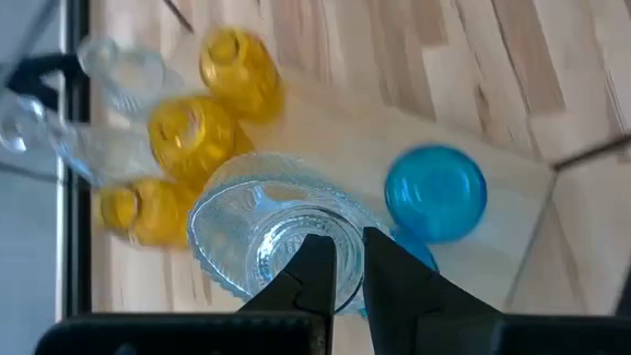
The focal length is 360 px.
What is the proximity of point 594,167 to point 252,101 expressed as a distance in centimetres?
34.3

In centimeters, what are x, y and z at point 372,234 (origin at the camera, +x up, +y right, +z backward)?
(-1.6, 1.6, -9.9)

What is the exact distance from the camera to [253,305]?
0.198 ft

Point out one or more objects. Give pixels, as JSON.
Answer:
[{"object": "clear glass vase", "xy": [279, 239]}]

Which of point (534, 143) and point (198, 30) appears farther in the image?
point (198, 30)

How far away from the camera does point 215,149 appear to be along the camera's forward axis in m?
0.272

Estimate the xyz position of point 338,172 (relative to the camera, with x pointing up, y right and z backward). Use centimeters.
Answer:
(0.5, 2.2, -33.9)

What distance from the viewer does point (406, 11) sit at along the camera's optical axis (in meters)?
0.413

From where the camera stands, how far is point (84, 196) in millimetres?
415

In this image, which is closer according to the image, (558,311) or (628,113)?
(558,311)

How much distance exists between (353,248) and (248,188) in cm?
3.9

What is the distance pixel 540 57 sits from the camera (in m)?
0.380

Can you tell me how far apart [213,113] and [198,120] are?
0.049 ft

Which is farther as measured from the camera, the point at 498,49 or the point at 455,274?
the point at 498,49

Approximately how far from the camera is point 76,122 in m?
0.425

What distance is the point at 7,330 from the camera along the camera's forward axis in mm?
402

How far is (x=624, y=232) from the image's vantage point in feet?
1.096

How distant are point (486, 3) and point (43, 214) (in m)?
0.574
